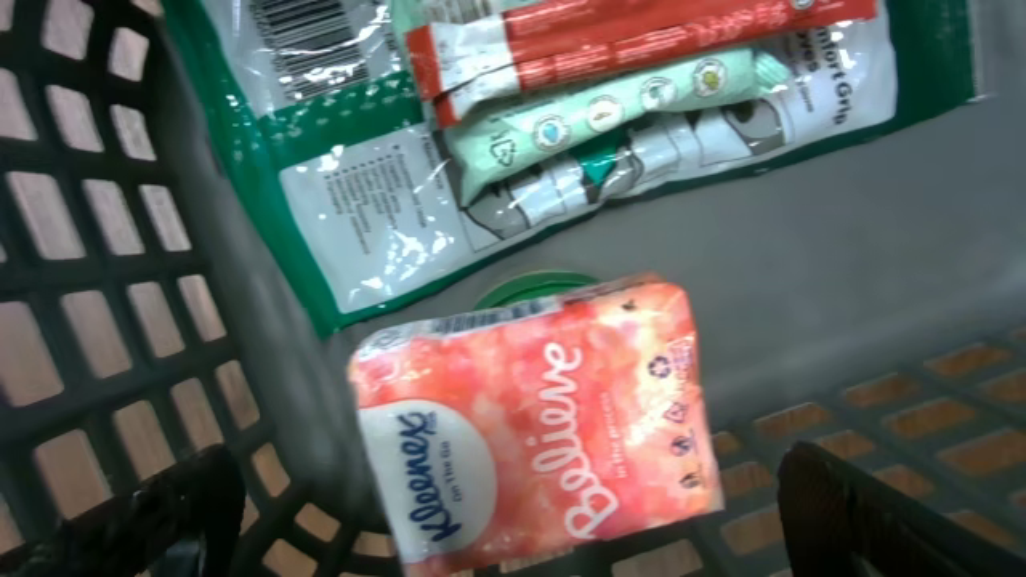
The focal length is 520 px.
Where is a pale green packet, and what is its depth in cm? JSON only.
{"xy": [529, 127], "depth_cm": 17.8}
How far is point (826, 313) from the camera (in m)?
0.22
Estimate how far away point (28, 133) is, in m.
0.15
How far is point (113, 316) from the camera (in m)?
0.16
